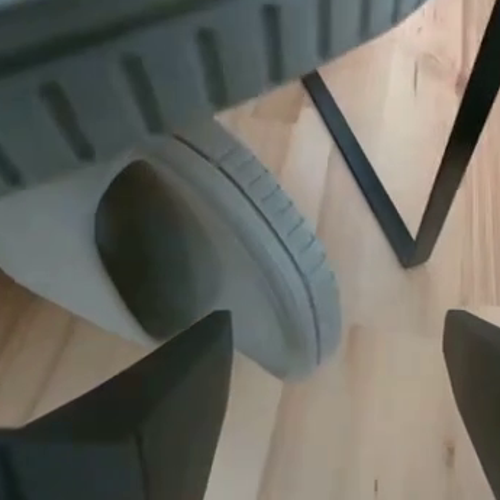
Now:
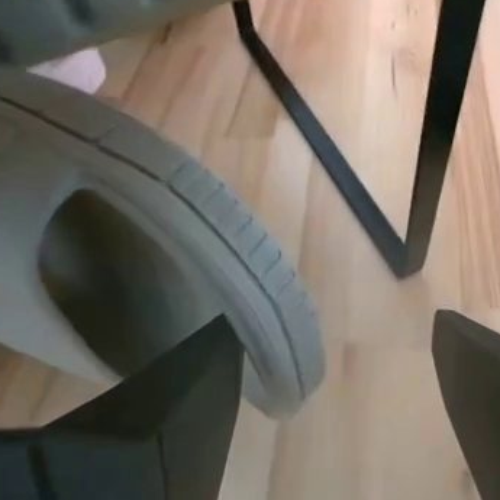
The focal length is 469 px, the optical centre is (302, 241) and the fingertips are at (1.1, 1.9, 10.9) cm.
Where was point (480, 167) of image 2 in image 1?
[489, 174]
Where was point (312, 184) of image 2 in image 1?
[330, 171]
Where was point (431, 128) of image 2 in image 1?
[459, 129]
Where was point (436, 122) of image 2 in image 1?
[465, 124]
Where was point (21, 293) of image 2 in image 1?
[75, 249]
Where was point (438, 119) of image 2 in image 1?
[464, 124]
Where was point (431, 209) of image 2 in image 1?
[445, 207]
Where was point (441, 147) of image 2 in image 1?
[464, 149]
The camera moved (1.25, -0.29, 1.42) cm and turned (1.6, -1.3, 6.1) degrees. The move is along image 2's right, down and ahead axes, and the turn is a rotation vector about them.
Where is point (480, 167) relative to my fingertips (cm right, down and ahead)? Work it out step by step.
In image 1: (489, 174)
Lens distortion: small
Corrected for the turn = (489, 174) rotated by (-1.6, 1.3, -6.1) degrees = (493, 167)
Disparity in x = 493 − 480 = 13 px
Pixels from centre = 493 − 302 = 191 px
Depth = (focal length × move right − pixels from centre × move ahead) ÷ disparity = (469 × 1.25 − 191 × 1.42) ÷ 13 = (586.25 − 271.22) ÷ 13 = 315.03 ÷ 13 = 24.2 cm
Right of the camera = (x − centre x) × depth ÷ focal length = (480 − 302) × 24.2 ÷ 469 = 9.2 cm
Down from the camera = (y − centre y) × depth ÷ focal length = (167 − 241) × 24.2 ÷ 469 = -3.8 cm
From the fingertips = (right, down, depth) − fingertips = (9.2, -3.8, 24.2) − (1.1, 1.9, 10.9) = (8.1, -5.7, 13.3) cm
Between the fingers? no
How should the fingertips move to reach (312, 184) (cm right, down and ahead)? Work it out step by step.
In image 1: (330, 171)
Lens distortion: small
Corrected for the turn = (330, 171) rotated by (-1.6, 1.3, -6.1) degrees = (334, 181)
Disparity in x = 334 − 312 = 22 px
Pixels from centre = 334 − 302 = 32 px
Depth = (focal length × move right − pixels from centre × move ahead) ÷ disparity = (469 × 1.25 − 32 × 1.42) ÷ 22 = (586.25 − 45.44) ÷ 22 = 540.81 ÷ 22 = 24.6 cm
Right of the camera = (x − centre x) × depth ÷ focal length = (312 − 302) × 24.6 ÷ 469 = 0.5 cm
Down from the camera = (y − centre y) × depth ÷ focal length = (184 − 241) × 24.6 ÷ 469 = -3.0 cm
From the fingertips = (right, down, depth) − fingertips = (0.5, -3.0, 24.6) − (1.1, 1.9, 10.9) = (-0.6, -4.9, 13.7) cm
Between the fingers? no
